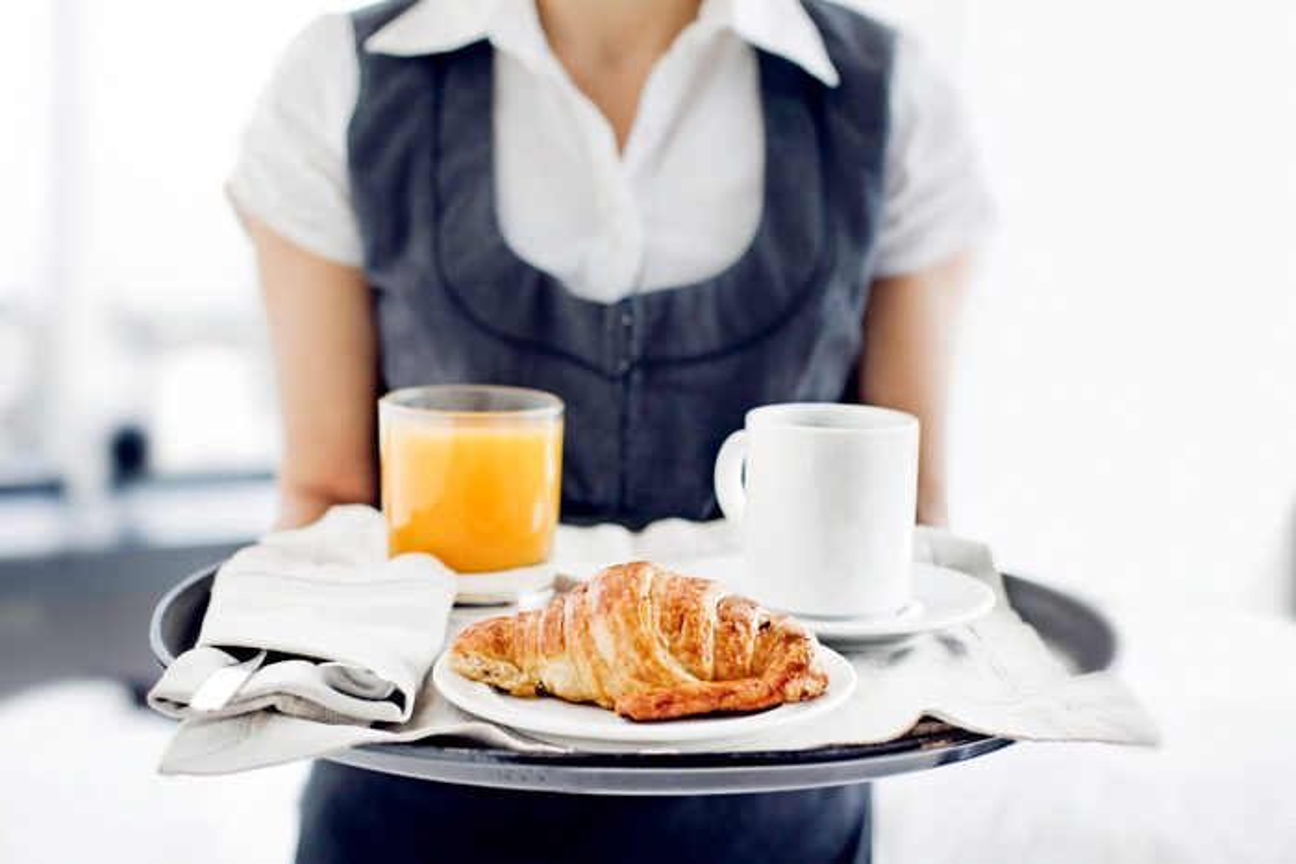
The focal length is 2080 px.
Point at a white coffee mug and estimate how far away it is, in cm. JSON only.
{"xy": [824, 507], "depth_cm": 92.5}
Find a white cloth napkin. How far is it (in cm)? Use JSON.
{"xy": [872, 715], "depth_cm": 84.1}
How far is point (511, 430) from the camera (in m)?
1.04
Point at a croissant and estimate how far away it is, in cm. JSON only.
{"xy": [647, 650], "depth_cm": 83.8}
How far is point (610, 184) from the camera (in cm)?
128.6
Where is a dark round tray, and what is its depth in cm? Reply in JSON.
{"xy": [697, 766], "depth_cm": 78.8}
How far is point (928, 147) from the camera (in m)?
1.33
